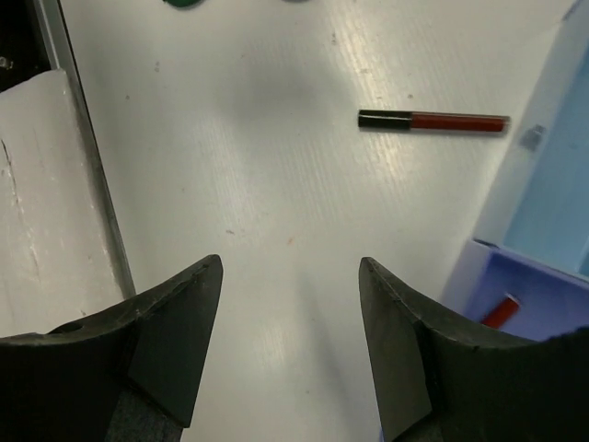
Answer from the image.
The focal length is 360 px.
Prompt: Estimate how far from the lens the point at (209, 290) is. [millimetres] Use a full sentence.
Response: Relative to the camera, the point at (209, 290) sits at a depth of 132 mm.

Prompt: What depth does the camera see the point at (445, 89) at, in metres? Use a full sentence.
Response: The depth of the point at (445, 89) is 0.26 m.

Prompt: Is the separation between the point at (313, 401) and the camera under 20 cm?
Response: no

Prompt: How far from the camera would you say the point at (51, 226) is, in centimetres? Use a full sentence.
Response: The camera sees the point at (51, 226) at a depth of 35 cm.

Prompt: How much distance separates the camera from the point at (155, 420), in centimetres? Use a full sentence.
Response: Measured from the camera, the point at (155, 420) is 9 cm away.

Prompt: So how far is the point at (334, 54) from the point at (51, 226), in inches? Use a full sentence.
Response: Measured point to point, the point at (334, 54) and the point at (51, 226) are 12 in apart.

